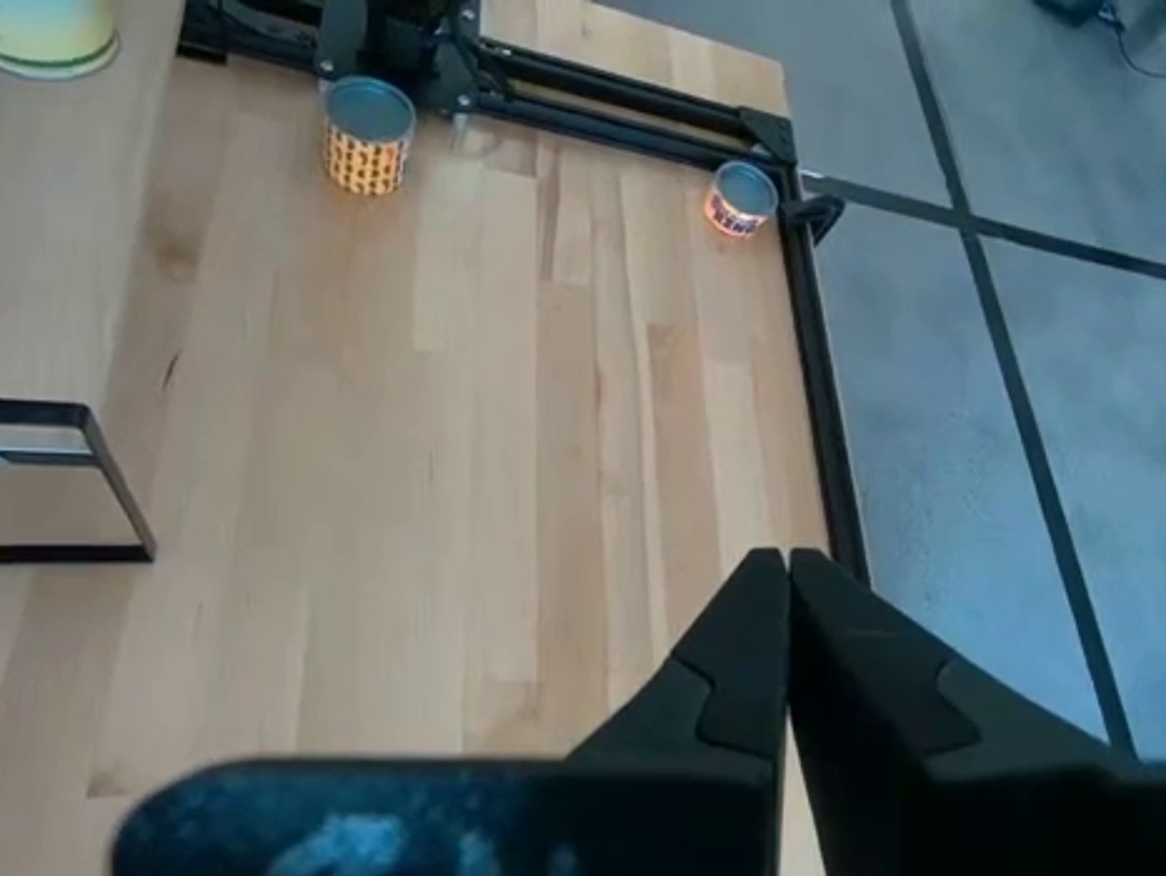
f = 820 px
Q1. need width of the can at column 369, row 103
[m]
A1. 0.060 meters, roughly.

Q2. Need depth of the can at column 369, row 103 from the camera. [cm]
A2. About 60.2 centimeters.

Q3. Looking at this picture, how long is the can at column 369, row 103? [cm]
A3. 8.4 centimeters.

